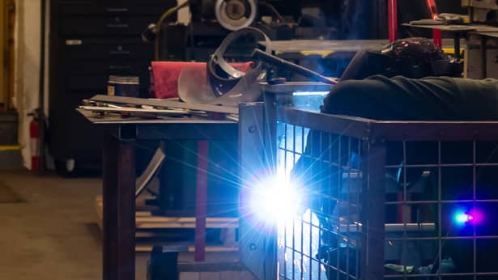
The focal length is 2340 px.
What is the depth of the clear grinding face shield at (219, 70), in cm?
754.7
